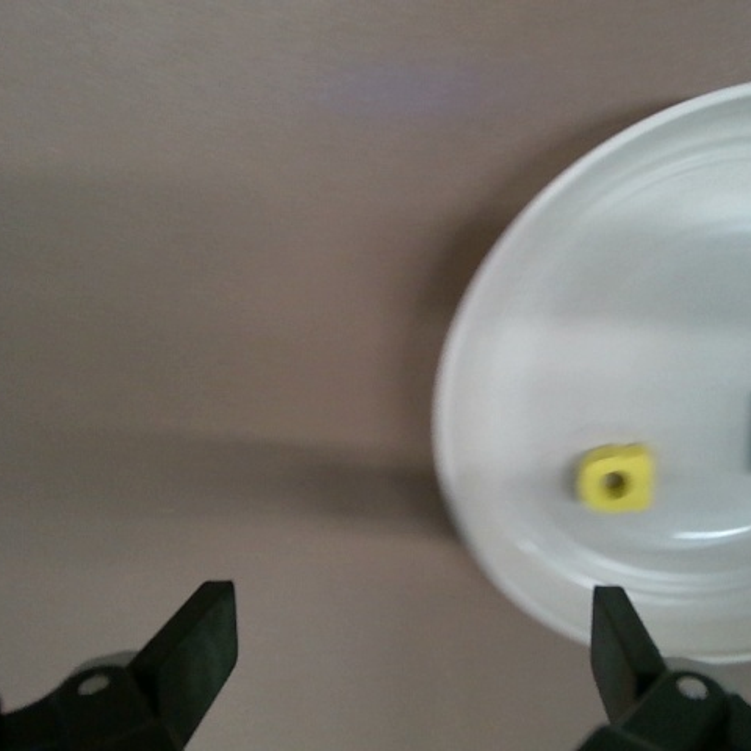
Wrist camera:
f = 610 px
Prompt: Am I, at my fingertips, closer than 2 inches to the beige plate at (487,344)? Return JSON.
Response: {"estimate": false}

